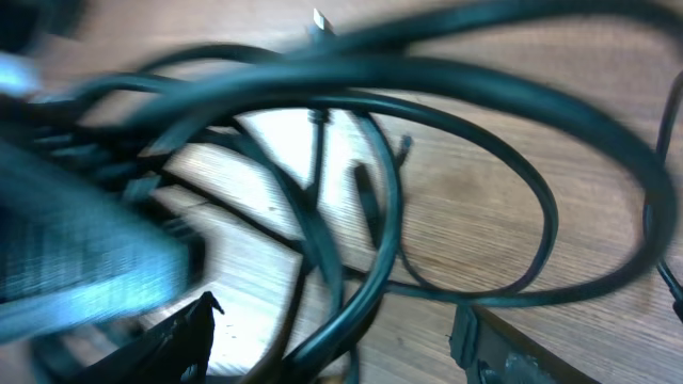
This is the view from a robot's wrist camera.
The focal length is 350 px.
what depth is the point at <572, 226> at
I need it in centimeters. Roughly 25.4 cm from the viewpoint.
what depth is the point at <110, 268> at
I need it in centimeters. Roughly 8.6 cm from the viewpoint.
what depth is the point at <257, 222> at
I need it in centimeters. Roughly 36.6 cm from the viewpoint.
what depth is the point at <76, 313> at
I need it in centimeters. Roughly 8.7 cm from the viewpoint.
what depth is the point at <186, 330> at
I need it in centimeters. Roughly 7.8 cm from the viewpoint.
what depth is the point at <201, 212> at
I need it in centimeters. Roughly 39.9 cm from the viewpoint.
